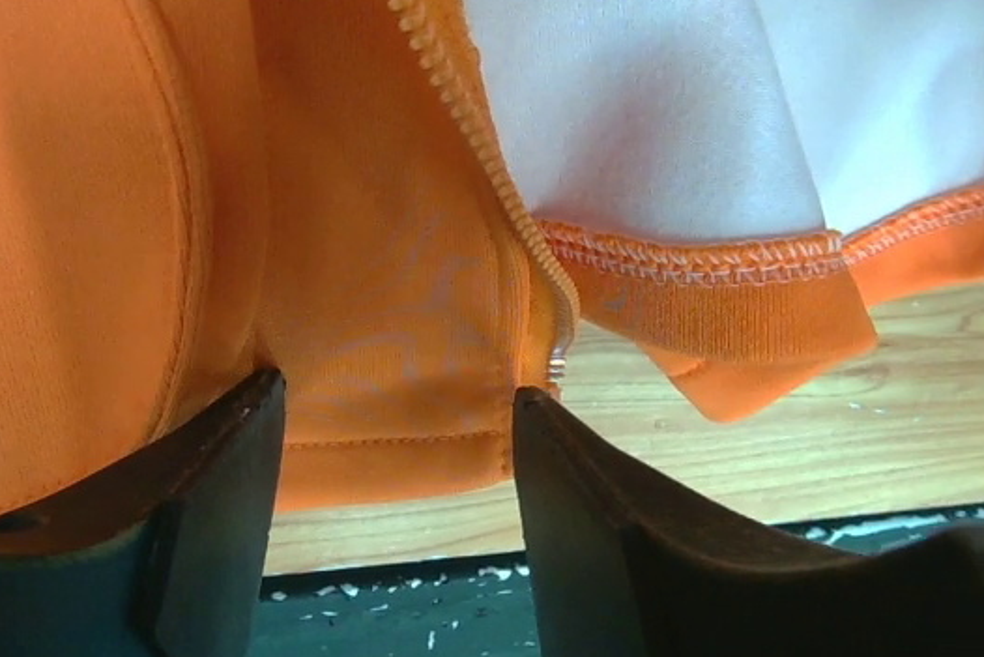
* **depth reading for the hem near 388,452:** 0.155 meters
